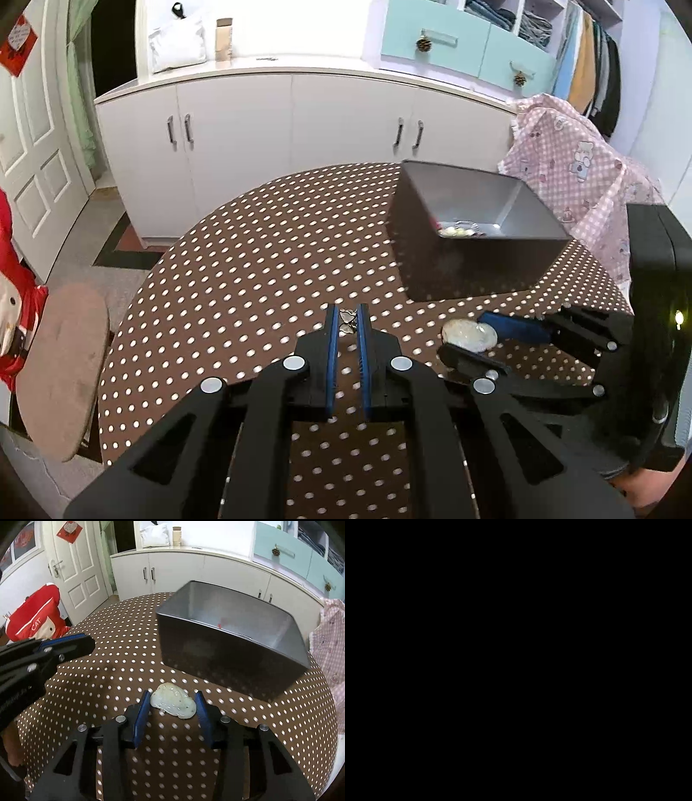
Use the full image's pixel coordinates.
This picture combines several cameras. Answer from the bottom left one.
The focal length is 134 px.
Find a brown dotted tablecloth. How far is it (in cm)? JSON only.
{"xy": [120, 672], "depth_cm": 14.7}
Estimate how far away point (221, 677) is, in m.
0.123
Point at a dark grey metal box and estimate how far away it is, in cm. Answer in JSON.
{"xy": [226, 654], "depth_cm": 9.9}
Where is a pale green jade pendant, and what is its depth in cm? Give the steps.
Location: (173, 703)
Edge pixels: (169, 713), (180, 687)
Apparent size = sqrt((180 - 169)^2 + (713 - 687)^2) = 28 px
Physical size: about 2.6 cm
Distance = focal length * physical size / apparent size = 134 * 2.6 / 28 = 12.4 cm
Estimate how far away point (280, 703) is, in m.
0.112
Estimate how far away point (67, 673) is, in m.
0.147
